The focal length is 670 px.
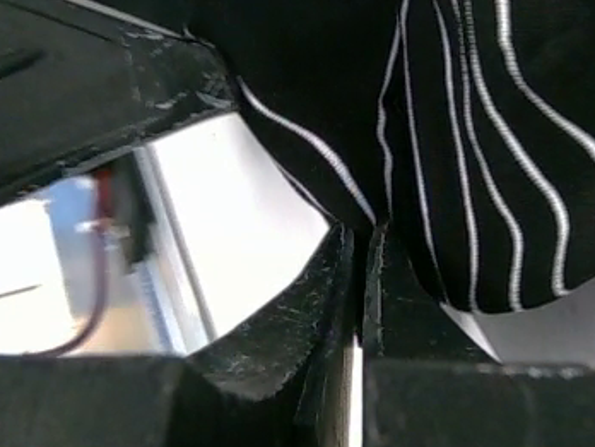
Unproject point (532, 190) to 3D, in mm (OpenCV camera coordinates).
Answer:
(37, -5, 103)

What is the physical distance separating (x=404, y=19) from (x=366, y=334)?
74mm

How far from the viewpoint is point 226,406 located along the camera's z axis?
4.4 centimetres

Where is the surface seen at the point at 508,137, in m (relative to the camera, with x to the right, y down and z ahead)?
(0.034, -0.014, 0.106)

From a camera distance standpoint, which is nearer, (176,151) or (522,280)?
(522,280)

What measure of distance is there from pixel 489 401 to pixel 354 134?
103 mm

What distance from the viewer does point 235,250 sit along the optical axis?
0.281 meters

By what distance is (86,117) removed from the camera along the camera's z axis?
13.7 centimetres

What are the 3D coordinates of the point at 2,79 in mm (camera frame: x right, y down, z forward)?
(-56, -28, 136)

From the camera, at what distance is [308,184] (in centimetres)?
13.7

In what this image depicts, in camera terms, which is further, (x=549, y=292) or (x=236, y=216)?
(x=236, y=216)

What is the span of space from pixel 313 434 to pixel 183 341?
0.325 m

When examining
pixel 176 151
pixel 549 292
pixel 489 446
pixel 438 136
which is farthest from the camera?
pixel 176 151

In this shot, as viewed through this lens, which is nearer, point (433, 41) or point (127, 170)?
point (433, 41)

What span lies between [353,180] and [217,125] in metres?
0.151

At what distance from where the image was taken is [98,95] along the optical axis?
0.135 m

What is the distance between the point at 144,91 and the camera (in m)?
0.133

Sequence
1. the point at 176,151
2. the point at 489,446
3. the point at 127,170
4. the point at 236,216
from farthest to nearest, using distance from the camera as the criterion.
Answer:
1. the point at 127,170
2. the point at 176,151
3. the point at 236,216
4. the point at 489,446

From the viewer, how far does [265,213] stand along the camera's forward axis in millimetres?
244

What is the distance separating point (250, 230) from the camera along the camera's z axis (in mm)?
260

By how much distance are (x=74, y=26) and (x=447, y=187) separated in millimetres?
76

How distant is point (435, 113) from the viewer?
0.408 feet
